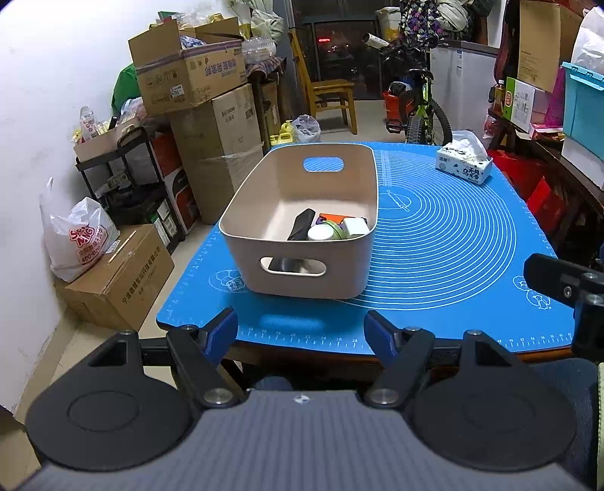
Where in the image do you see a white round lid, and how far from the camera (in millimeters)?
(320, 233), 400 millimeters

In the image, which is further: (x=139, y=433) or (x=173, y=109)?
(x=173, y=109)

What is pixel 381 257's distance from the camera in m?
0.434

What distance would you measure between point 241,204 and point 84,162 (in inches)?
38.53

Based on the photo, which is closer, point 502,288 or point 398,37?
point 502,288

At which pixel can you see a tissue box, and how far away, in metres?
(464, 166), 0.571 metres

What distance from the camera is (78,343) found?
0.870m

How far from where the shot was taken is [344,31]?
2.451 m

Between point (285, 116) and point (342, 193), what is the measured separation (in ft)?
5.528

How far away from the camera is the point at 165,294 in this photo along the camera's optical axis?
1047mm

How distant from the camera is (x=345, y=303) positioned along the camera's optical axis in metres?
0.374

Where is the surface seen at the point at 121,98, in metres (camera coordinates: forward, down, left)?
(1.067, -0.754, 0.919)

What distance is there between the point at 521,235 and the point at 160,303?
117.7cm

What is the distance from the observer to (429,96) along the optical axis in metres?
1.403

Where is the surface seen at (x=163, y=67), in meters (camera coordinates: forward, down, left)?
(0.790, -0.662, 0.512)

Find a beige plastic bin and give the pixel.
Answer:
[264, 261]

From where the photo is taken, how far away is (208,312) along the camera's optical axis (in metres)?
0.390

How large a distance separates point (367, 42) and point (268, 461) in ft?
5.580

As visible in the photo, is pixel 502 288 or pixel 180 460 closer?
pixel 180 460

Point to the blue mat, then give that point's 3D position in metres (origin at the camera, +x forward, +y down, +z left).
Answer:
(453, 234), at (0.452, -0.022, -0.269)

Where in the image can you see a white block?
(356,227)

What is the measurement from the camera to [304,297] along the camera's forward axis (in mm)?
384

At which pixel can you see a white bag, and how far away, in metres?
(76,238), 0.782 metres
